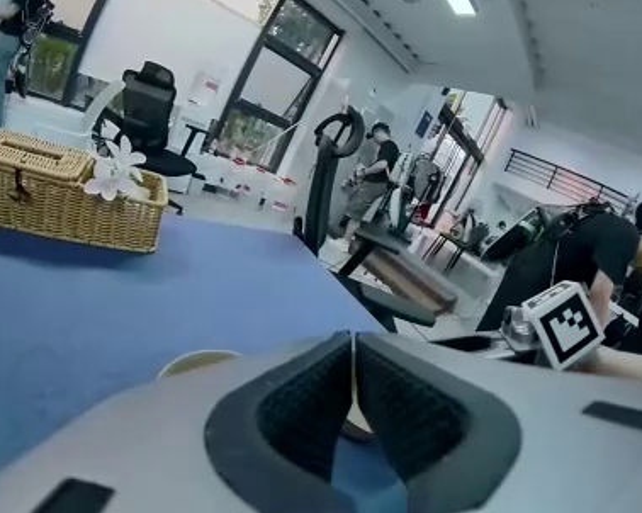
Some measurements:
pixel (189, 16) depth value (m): 1.8
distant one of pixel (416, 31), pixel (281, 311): pixel (416, 31)
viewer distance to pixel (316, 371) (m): 0.1
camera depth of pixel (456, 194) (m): 4.5
